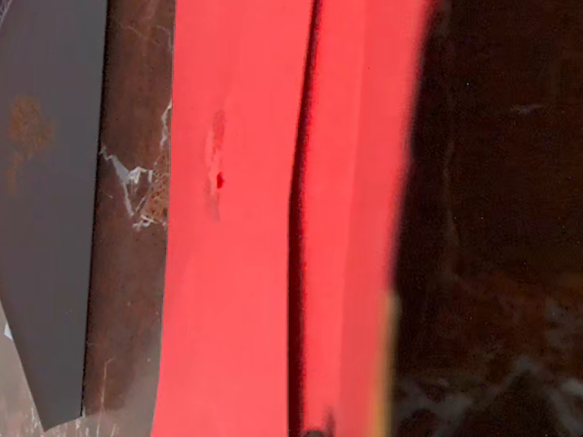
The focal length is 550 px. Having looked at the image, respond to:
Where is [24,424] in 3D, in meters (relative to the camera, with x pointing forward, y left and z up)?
(0.321, 0.141, -0.100)

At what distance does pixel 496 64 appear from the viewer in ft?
0.330

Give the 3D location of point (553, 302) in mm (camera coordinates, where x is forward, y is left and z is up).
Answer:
(96, -46, -13)

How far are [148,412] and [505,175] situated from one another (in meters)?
0.161

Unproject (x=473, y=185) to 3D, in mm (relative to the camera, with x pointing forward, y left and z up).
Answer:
(106, -36, 6)

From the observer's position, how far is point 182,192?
187 mm

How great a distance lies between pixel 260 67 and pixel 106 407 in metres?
0.156

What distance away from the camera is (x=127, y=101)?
0.735 feet

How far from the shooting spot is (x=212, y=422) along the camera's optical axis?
0.174 meters

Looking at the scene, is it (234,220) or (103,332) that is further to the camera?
(103,332)

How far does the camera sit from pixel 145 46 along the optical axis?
0.693 feet

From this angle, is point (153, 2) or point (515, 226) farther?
point (153, 2)

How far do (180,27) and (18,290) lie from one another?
118 mm

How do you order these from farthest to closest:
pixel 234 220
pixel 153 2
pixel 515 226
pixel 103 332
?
pixel 103 332
pixel 153 2
pixel 234 220
pixel 515 226

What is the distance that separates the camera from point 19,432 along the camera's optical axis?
32.7 cm

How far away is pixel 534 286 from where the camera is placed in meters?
0.098

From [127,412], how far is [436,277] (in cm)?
15.5

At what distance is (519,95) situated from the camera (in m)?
0.098

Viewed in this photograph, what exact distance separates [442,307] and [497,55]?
0.158 ft

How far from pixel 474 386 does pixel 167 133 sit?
0.135 m

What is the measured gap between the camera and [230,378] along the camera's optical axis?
16.5 centimetres

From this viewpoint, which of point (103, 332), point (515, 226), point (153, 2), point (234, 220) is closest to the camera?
point (515, 226)
